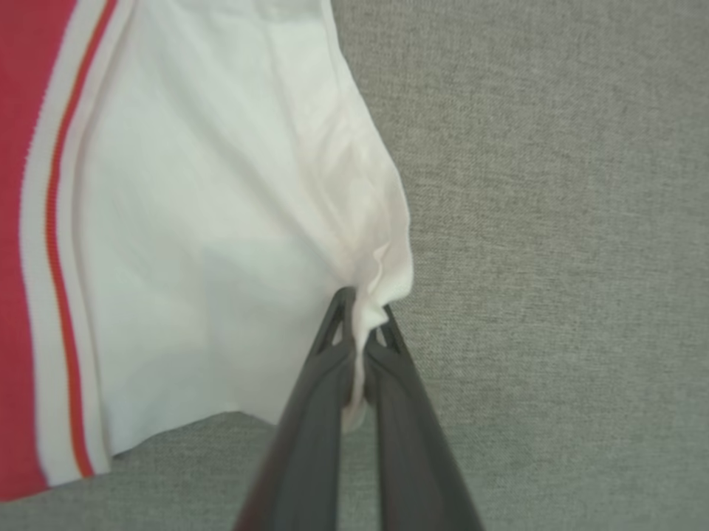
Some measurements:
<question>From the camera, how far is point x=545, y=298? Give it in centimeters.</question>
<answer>12.8</answer>
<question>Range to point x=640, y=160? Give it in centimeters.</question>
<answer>13.4</answer>
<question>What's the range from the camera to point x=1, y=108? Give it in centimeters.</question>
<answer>9.2</answer>
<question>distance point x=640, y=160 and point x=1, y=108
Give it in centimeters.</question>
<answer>20.6</answer>
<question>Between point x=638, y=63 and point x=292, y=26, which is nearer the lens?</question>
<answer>point x=292, y=26</answer>
